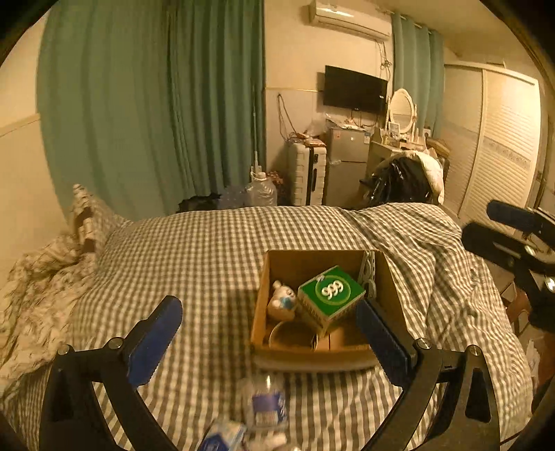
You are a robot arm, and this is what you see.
Pixel x=270, y=64 appears at a camera distance of 155 cm.
From pixel x=139, y=363 to pixel x=160, y=391 it is 30 cm.
From where the picture was taken, pixel x=139, y=363 is about 6 cm away.
Measured from the camera, pixel x=372, y=379 is 27 cm away.
Pixel x=229, y=143 sits 199 cm from the camera.
Along the camera's viewing axis, pixel x=246, y=149 is 208 cm out.
